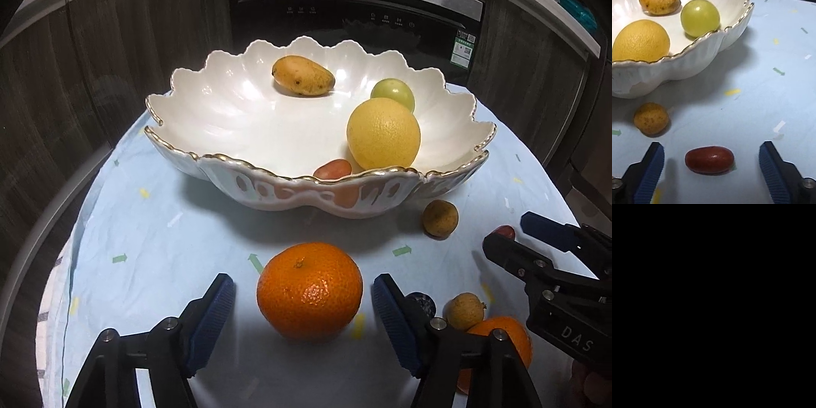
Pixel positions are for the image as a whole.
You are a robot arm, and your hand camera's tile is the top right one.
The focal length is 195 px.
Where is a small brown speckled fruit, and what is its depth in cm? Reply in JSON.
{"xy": [651, 119], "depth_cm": 14.0}
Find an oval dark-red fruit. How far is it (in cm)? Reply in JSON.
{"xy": [709, 160], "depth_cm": 12.0}
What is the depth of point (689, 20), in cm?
21.2
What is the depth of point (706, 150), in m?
0.126
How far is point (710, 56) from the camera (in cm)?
14.3
